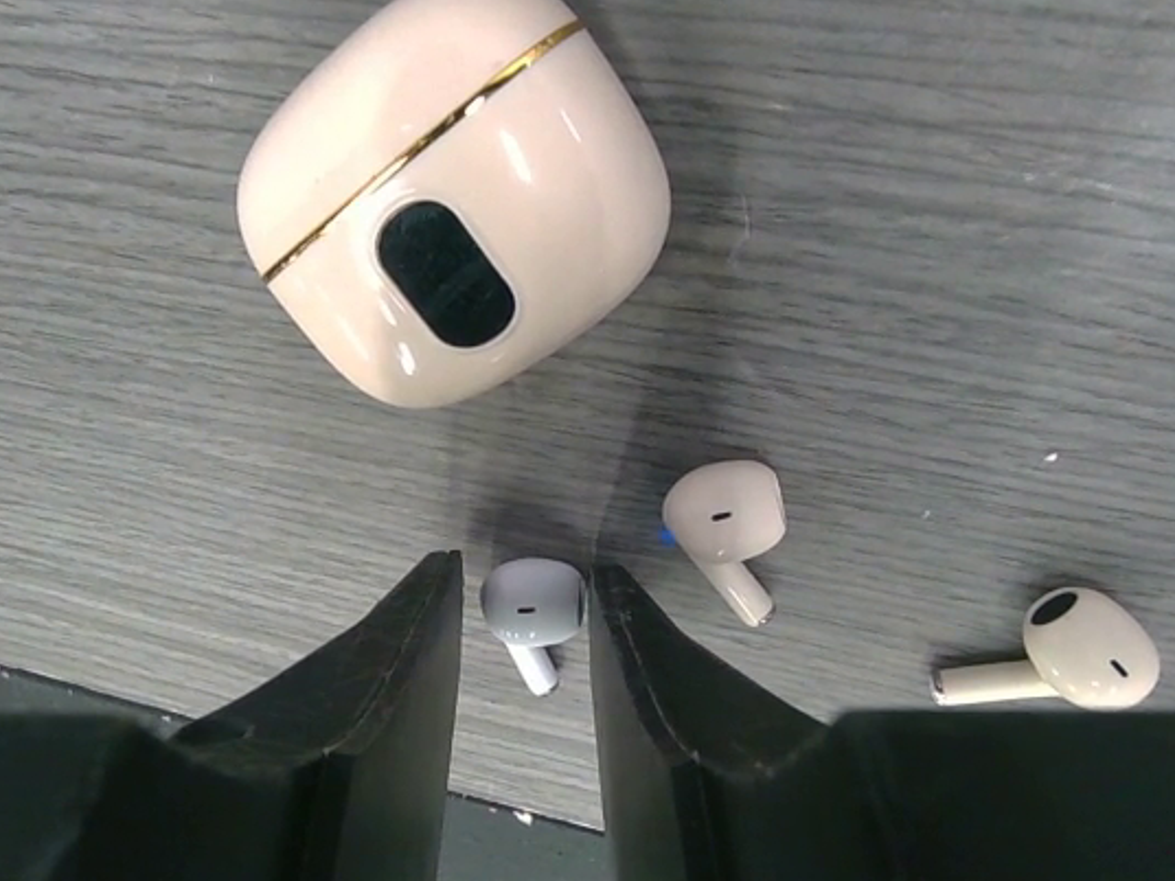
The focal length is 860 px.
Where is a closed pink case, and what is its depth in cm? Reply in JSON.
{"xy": [452, 187], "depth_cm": 9.7}
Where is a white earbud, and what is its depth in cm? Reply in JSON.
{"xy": [535, 601], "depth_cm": 14.5}
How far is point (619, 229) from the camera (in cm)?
10.0
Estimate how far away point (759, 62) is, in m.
0.104
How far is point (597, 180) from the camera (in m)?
0.097
